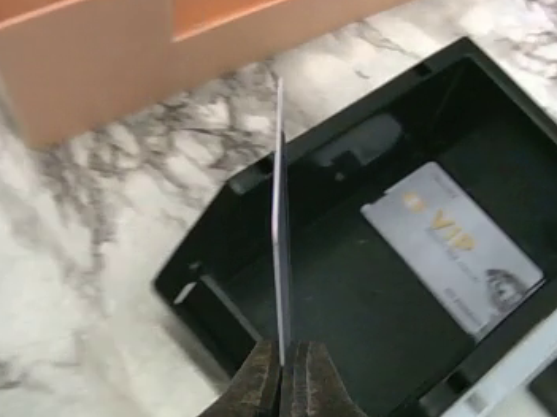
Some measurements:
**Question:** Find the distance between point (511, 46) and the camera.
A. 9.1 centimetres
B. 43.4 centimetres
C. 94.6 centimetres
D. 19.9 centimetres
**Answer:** B. 43.4 centimetres

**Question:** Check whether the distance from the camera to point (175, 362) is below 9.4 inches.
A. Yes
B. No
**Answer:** B. No

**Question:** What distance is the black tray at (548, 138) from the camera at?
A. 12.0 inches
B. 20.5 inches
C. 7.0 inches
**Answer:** A. 12.0 inches

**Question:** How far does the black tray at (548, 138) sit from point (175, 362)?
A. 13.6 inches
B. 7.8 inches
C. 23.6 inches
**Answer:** B. 7.8 inches

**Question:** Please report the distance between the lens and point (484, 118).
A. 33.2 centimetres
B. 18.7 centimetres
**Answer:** A. 33.2 centimetres

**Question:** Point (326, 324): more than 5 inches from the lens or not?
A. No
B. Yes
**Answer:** B. Yes

